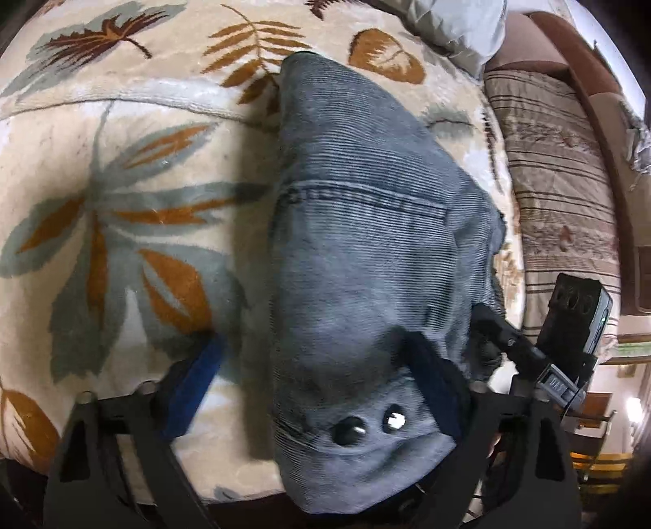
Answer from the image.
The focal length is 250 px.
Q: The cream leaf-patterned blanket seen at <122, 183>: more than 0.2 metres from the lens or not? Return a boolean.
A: False
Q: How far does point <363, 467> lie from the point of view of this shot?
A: Around 0.090 metres
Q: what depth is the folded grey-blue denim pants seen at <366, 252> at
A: Around 0.099 metres
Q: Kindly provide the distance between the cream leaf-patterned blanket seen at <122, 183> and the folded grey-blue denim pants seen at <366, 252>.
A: Around 0.121 metres
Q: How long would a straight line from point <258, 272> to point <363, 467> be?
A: Around 0.113 metres
